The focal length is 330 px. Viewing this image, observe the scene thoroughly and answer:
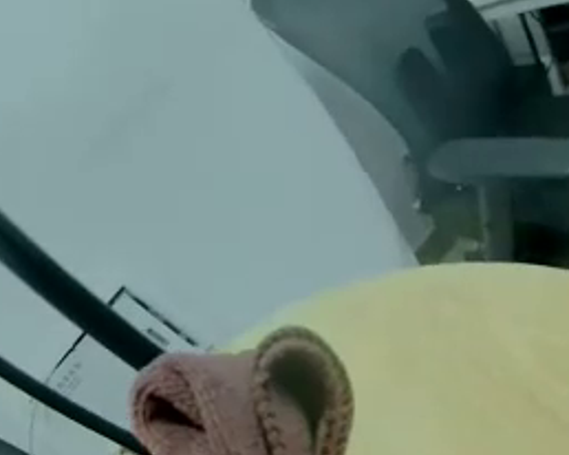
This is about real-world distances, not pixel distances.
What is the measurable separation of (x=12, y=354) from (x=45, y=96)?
42.5 cm

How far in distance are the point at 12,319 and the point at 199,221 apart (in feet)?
1.188

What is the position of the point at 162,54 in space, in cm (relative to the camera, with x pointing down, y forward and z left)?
(-28.9, 51.8, 19.5)

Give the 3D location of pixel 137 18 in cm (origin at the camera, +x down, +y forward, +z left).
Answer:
(-34.6, 49.3, 23.1)

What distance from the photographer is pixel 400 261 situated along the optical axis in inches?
31.36

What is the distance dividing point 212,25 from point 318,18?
0.656ft

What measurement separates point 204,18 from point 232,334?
1.887 feet

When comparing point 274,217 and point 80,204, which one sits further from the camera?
point 274,217

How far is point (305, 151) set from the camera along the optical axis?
2.131 feet

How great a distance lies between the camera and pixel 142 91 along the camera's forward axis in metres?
0.512

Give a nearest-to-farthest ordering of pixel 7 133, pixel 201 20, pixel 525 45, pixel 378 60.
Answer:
pixel 7 133 < pixel 201 20 < pixel 378 60 < pixel 525 45

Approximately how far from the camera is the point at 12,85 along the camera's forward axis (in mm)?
422

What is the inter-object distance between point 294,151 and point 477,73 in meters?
0.483

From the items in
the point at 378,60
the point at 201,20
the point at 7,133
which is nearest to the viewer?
the point at 7,133

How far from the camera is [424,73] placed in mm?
669

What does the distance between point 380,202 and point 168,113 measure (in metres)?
0.472

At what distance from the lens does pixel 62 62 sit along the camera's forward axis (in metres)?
0.453

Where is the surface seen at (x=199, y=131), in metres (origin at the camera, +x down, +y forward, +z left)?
(-0.164, 0.560, 0.141)

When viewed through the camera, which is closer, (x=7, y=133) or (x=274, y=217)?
(x=7, y=133)

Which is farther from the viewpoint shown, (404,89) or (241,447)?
(404,89)

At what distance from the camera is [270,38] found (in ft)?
1.953

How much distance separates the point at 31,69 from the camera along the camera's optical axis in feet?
1.422

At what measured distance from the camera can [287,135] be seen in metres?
0.630
